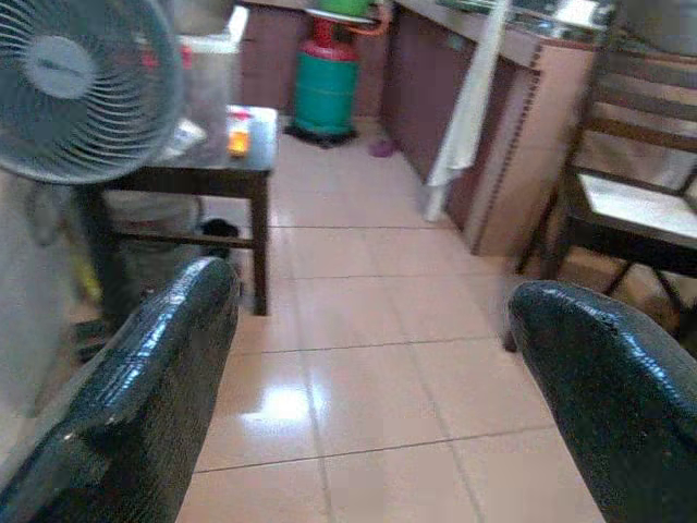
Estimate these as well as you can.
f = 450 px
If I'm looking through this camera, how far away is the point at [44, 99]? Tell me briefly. Close to 45.2 cm.
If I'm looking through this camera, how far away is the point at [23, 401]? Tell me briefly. Close to 79.0 cm.
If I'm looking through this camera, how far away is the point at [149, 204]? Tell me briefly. Close to 93.6 cm.
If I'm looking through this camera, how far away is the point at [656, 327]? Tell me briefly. Close to 7.2 cm.
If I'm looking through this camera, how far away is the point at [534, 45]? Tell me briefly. Close to 114.8 cm.
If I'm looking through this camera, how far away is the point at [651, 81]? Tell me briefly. Close to 111.5 cm.
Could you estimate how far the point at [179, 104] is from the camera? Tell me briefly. Around 51.2 cm.
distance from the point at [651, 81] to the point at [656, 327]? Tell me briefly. Estimated: 134.4 cm.
